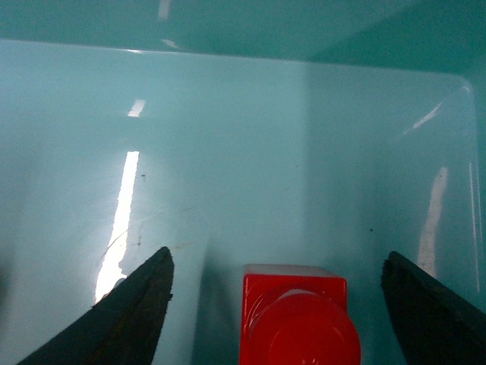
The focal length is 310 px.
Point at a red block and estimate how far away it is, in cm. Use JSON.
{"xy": [296, 322], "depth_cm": 7.2}
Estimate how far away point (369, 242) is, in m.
0.126
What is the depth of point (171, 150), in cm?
13.2
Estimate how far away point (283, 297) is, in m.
0.079
